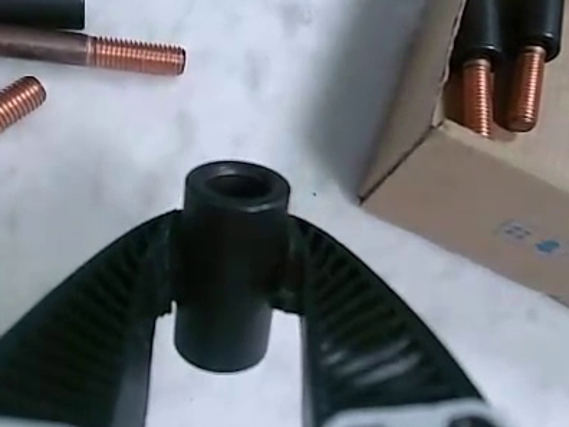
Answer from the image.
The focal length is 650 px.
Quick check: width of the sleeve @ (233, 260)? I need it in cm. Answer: 2.5 centimetres
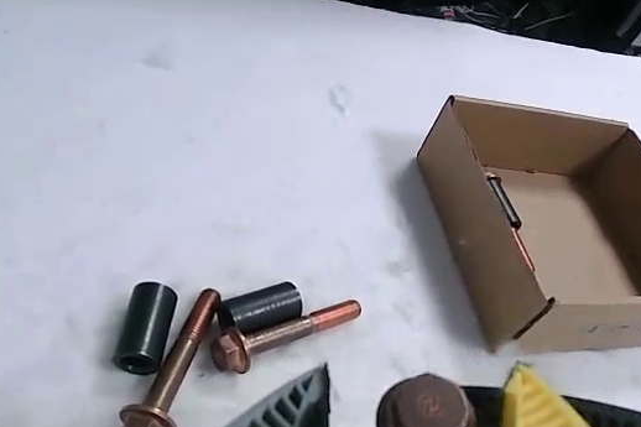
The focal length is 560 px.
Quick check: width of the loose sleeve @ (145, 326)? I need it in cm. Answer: 1.7 centimetres
